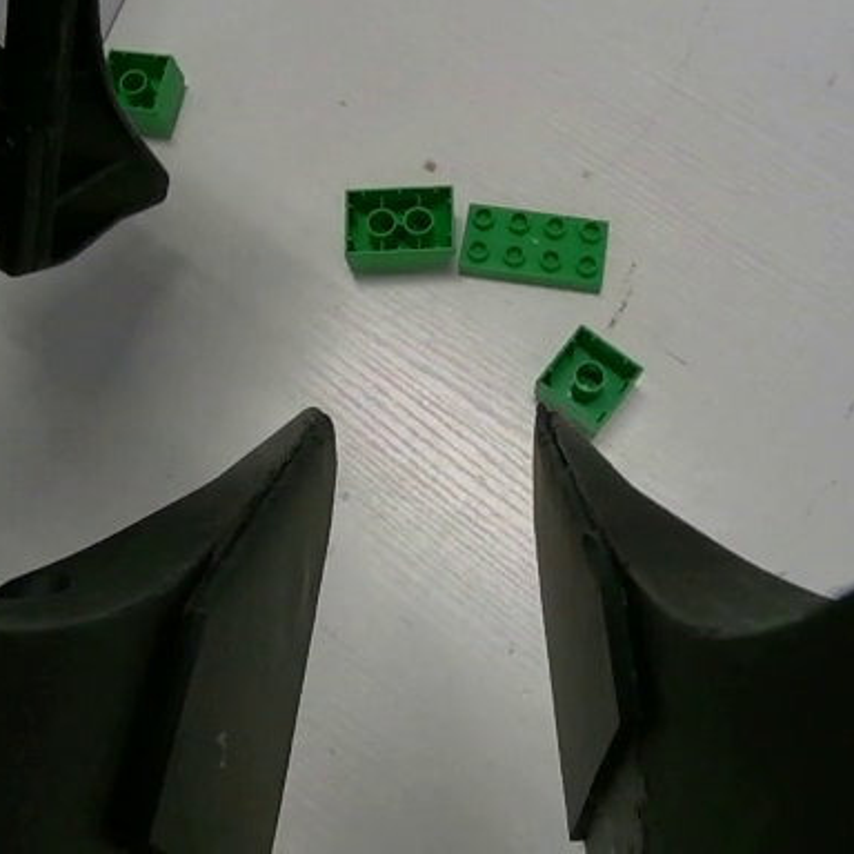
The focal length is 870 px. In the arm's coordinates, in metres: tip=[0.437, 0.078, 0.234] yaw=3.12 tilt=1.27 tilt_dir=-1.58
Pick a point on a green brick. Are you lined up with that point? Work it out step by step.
Green brick: pixel (510, 243)
Spot straight below the gripper: (459, 575)
Error right in the picture ≈ 0.020 m
Error up in the picture ≈ 0.140 m
Picture right, in the arm's axes = (cos(yaw), sin(yaw)) = (cos(3.12), sin(3.12)) = (-1.000, 0.022)
Picture up, in the arm's axes = (-sin(yaw), cos(yaw)) = (-0.022, -1.000)
Move = error right × picture right + error up × picture up = 0.020 × (-1.000, 0.022) + 0.140 × (-0.022, -1.000) = (-0.023, -0.140) m
Goal = tip + move = (0.437, 0.078) + (-0.023, -0.140) = (0.414, -0.062) m
Distance to move = √((-0.023)² + (-0.140)²) = 0.142 m
Lined up (within 0.02 m)? 0.142 ≥ 0.02, so no
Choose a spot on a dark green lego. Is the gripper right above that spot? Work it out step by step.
Dark green lego: pixel (590, 376)
Spot straight below the gripper: (459, 575)
Error right in the picture ≈ 0.053 m
Error up in the picture ≈ 0.079 m
Picture right, in the arm's axes = (cos(yaw), sin(yaw)) = (cos(3.12), sin(3.12)) = (-1.000, 0.022)
Picture up, in the arm's axes = (-sin(yaw), cos(yaw)) = (-0.022, -1.000)
Move = error right × picture right + error up × picture up = 0.053 × (-1.000, 0.022) + 0.079 × (-0.022, -1.000) = (-0.055, -0.078) m
Goal = tip + move = (0.437, 0.078) + (-0.055, -0.078) = (0.382, 0.000) m
Distance to move = √((-0.055)² + (-0.078)²) = 0.095 m
Lined up (within 0.02 m)? 0.095 ≥ 0.02, so no
